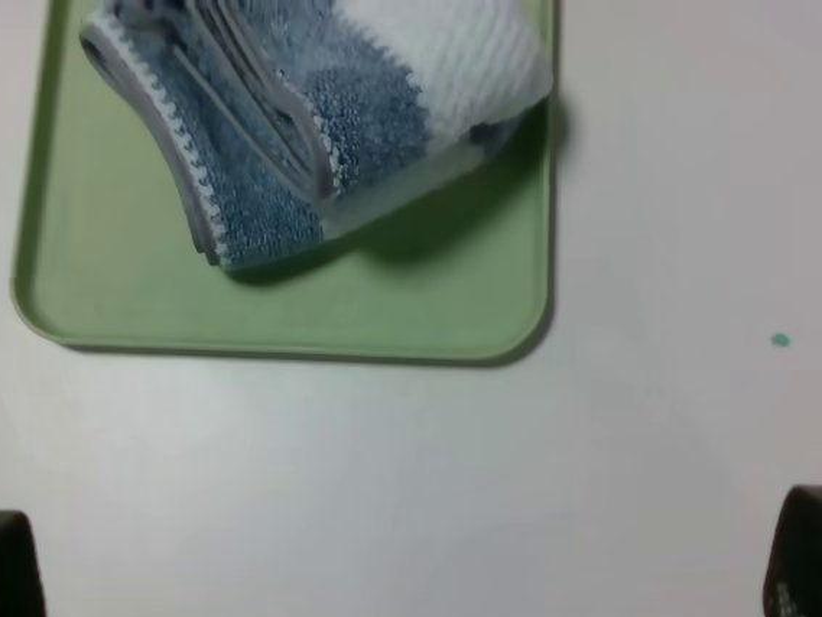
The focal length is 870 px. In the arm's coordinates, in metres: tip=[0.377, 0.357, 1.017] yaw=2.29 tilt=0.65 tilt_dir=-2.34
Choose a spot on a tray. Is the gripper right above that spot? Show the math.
Tray: pixel (116, 289)
Going straight down, the gripper lands at: (415, 571)
Gap right in the image ≈ -0.143 m
Gap up in the image ≈ 0.137 m
Image right, in the arm's axes = (cos(yaw), sin(yaw)) = (cos(2.29), sin(2.29)) = (-0.659, 0.752)
Image up, in the arm's axes = (-sin(yaw), cos(yaw)) = (-0.752, -0.659)
Move = gap right × image right + gap up × image up = -0.143 × (-0.659, 0.752) + 0.137 × (-0.752, -0.659) = (-0.009, -0.198) m
Goal = tip + move = (0.377, 0.357) + (-0.009, -0.198) = (0.368, 0.159) m
Length of the move = √((-0.009)² + (-0.198)²) = 0.198 m
Lined up (within 0.02 m)? 0.198 ≥ 0.02, so no
